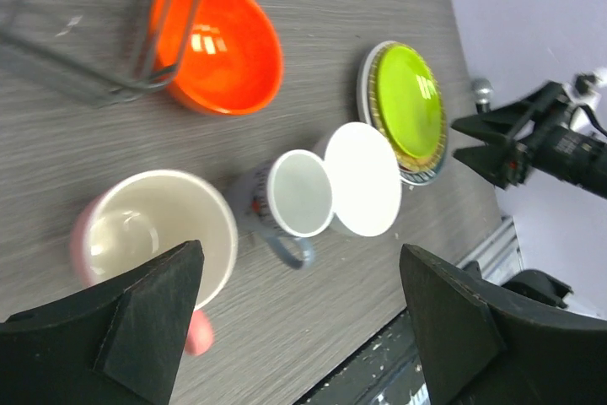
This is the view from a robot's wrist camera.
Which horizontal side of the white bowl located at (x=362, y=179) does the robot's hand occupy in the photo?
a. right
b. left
b. left
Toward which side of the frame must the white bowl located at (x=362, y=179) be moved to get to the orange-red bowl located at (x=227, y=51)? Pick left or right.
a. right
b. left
b. left
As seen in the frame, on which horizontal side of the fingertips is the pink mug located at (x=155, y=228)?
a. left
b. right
a. left
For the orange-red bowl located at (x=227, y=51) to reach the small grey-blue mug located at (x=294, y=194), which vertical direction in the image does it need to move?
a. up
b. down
b. down
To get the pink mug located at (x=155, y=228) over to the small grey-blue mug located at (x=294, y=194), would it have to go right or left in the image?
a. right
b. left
a. right
